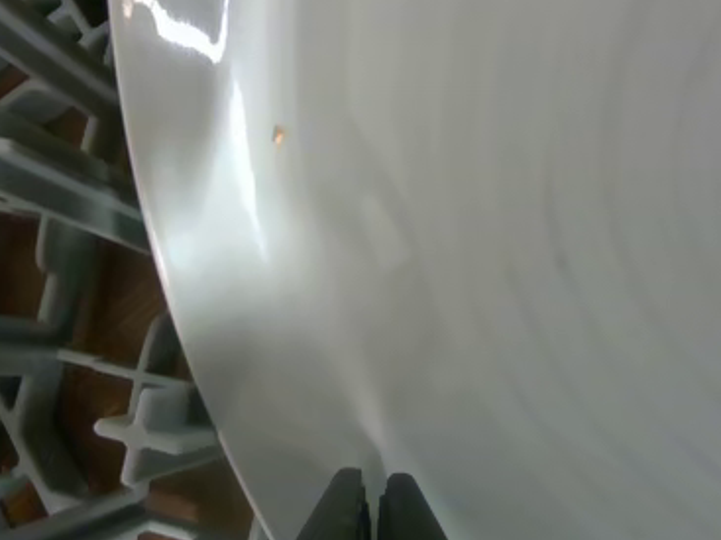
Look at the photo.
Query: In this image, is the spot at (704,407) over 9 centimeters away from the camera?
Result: Yes.
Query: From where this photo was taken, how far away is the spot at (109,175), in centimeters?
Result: Around 12.9 centimeters.
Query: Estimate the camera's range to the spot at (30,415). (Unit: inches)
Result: Around 7.0 inches.
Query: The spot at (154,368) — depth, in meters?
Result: Around 0.164 meters.
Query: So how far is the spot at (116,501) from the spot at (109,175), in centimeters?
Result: Around 8.3 centimeters.
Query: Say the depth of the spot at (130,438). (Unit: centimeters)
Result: Around 8.8 centimeters.
